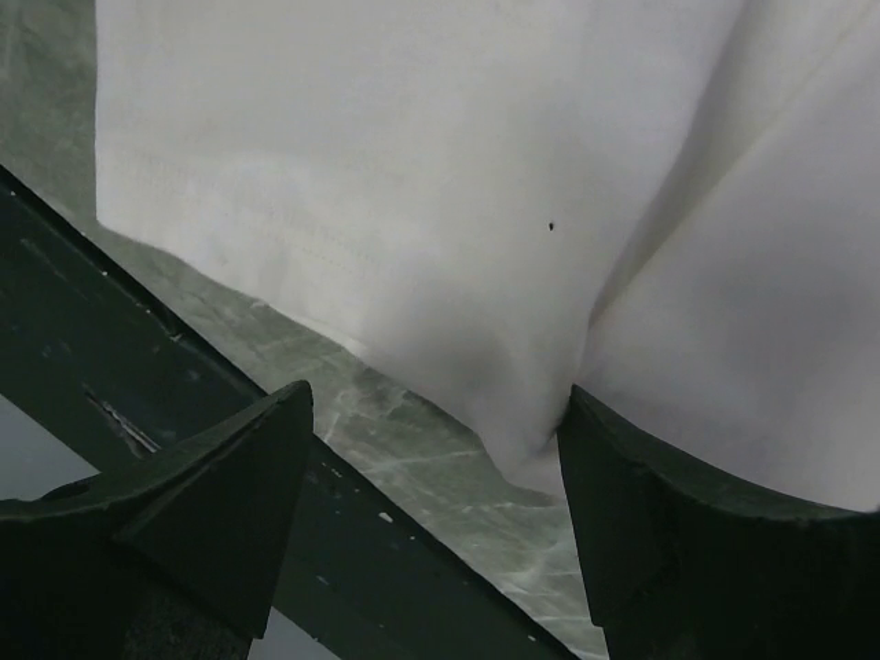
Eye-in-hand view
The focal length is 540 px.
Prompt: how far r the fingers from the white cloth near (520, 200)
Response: 5.7cm

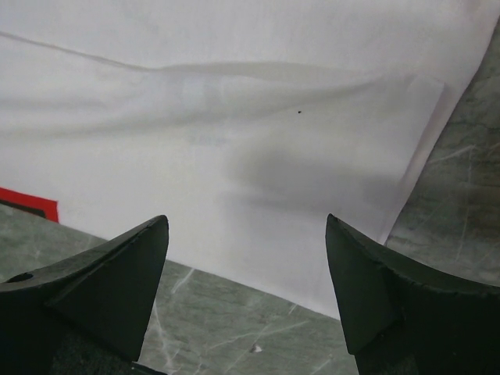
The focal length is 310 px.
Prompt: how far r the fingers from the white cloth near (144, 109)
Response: 9.9cm

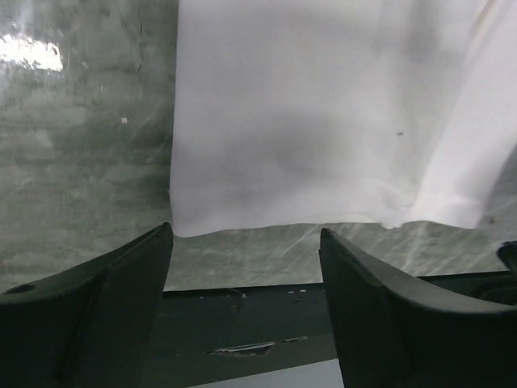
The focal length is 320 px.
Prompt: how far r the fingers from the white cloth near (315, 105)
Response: 7.7cm

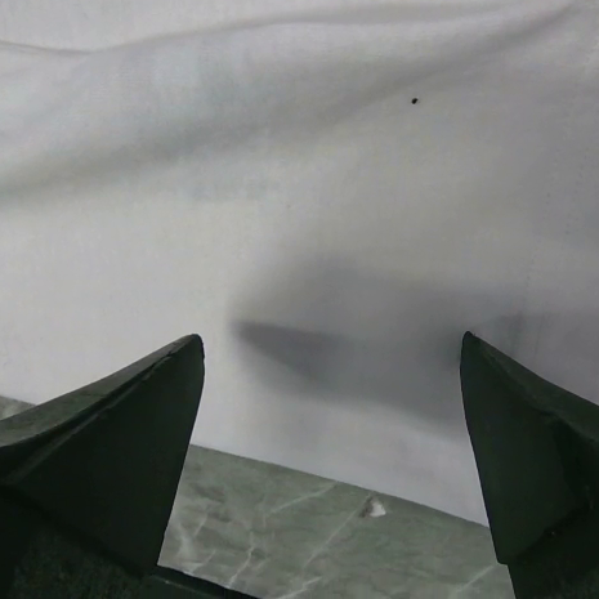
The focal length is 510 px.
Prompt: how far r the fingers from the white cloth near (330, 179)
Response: 4.9cm

